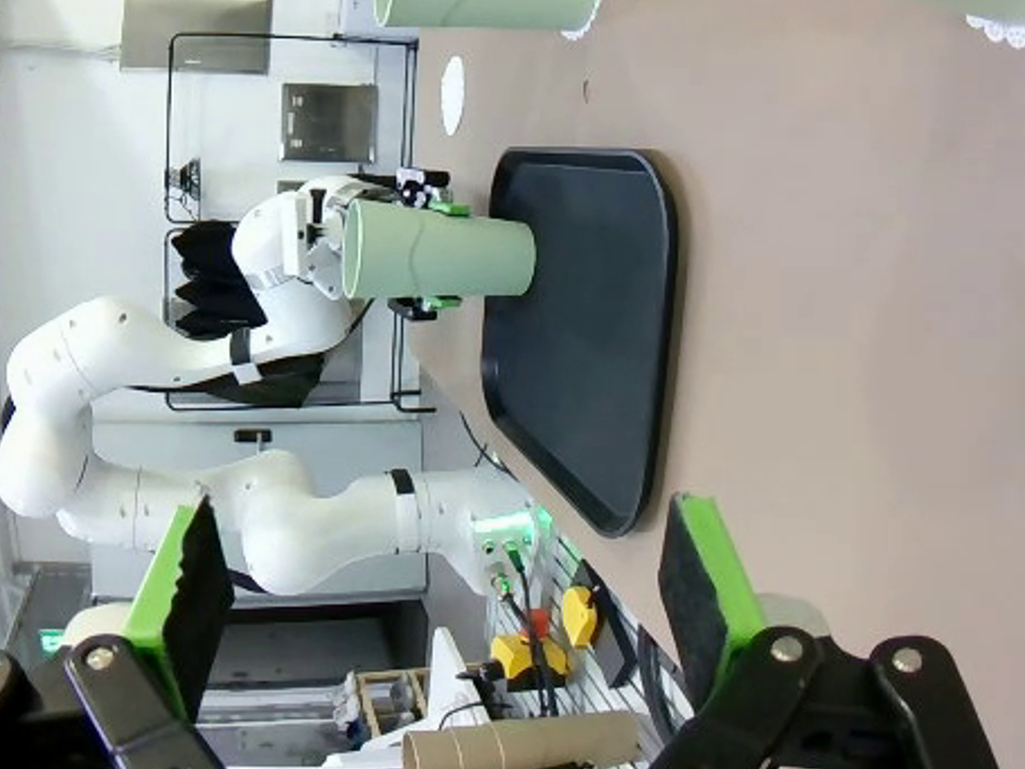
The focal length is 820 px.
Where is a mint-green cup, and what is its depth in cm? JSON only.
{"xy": [402, 253], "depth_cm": 68.5}
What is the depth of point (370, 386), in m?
4.623
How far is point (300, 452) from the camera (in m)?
4.510
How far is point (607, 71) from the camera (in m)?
0.572
